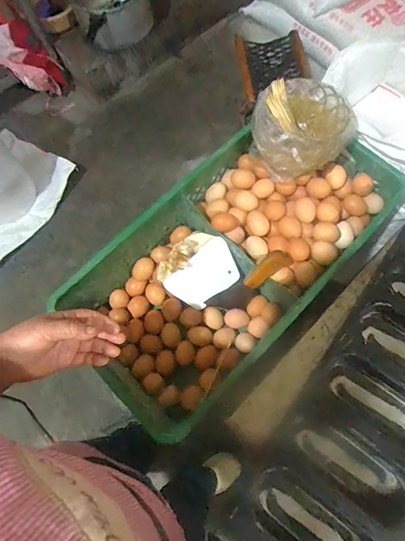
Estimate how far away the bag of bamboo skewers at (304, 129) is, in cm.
67.3
